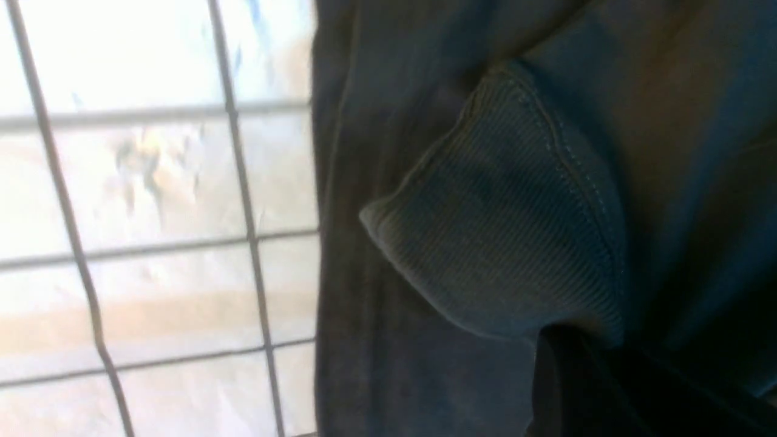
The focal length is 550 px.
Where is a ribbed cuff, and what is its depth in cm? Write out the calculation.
Location: (504, 224)
Endpoints: (434, 144), (623, 332)
Size in the image = √((623 - 434)² + (332 - 144)²) = 267 px
Physical size ≈ 6.2 cm
Distance from the camera = focal length · physical size / size in the image = 550 · 6.2 / 267 = 12.8 cm
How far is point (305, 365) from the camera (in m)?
0.18
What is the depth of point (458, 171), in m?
0.14
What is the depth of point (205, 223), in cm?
16.0
